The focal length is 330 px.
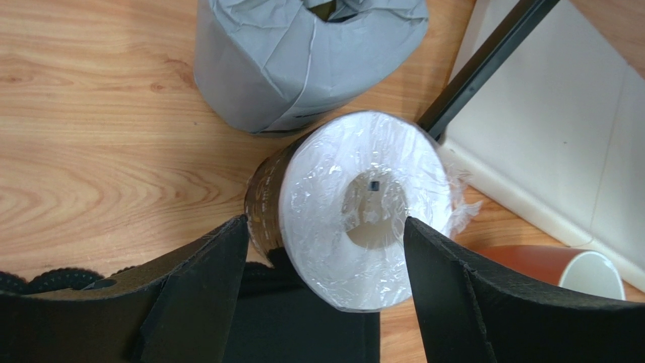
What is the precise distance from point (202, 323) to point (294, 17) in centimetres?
12.3

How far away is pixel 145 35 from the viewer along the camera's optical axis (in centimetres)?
21.9

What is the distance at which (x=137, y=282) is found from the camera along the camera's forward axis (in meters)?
0.074

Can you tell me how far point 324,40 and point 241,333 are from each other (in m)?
0.191

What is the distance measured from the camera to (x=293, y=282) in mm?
238

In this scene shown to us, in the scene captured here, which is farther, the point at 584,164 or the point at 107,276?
the point at 584,164

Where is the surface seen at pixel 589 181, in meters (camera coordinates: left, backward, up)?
(-0.298, -0.368, 0.004)

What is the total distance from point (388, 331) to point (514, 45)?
0.819 ft

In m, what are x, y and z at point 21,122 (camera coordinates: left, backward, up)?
(0.179, -0.190, 0.036)

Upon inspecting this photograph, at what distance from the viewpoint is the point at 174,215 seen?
0.722ft

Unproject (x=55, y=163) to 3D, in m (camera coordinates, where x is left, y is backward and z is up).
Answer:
(0.164, -0.195, 0.013)

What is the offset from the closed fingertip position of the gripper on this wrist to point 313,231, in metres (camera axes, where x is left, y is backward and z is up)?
(0.005, 0.000, -0.003)

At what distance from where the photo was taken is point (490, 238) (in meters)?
0.336

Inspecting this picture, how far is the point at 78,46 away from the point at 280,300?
0.211 metres

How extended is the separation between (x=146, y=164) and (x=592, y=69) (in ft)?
1.590

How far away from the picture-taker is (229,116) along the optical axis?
0.214 meters

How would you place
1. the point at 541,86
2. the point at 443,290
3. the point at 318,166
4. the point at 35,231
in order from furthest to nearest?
1. the point at 541,86
2. the point at 35,231
3. the point at 318,166
4. the point at 443,290

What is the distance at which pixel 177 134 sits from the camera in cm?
22.3

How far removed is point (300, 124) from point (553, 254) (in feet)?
0.712

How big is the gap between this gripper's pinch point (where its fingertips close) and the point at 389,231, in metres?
0.037

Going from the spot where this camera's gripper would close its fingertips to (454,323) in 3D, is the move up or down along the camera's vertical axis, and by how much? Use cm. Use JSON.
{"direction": "down", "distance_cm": 2.0}

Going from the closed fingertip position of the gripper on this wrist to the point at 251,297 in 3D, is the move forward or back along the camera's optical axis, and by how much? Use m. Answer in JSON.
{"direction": "forward", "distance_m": 0.075}

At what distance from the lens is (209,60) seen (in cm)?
17.0

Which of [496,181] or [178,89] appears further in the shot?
[496,181]

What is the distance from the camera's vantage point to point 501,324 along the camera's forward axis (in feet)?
0.222

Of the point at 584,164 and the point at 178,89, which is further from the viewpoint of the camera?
the point at 584,164

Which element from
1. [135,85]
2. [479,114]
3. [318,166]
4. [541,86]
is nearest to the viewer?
[318,166]
